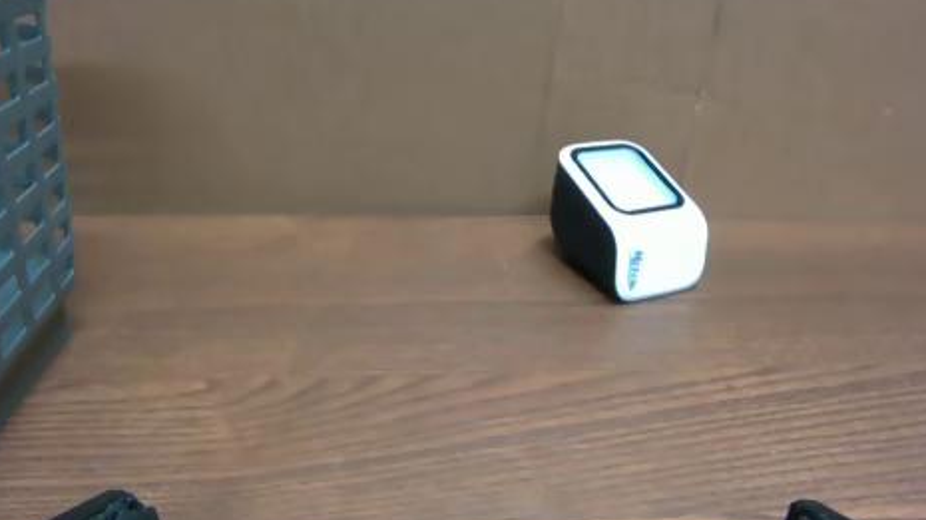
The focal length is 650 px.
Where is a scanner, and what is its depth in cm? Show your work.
Location: (630, 222)
Edges: (550, 221), (705, 221)
Size in pixels = 705 - 550 = 155 px
Real size ≈ 12.3 cm
Depth = focal length · real size / size in pixels = 650 · 12.3 / 155 = 51.6 cm
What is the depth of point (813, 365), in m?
0.437
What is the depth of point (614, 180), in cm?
51.1
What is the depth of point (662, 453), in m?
0.356
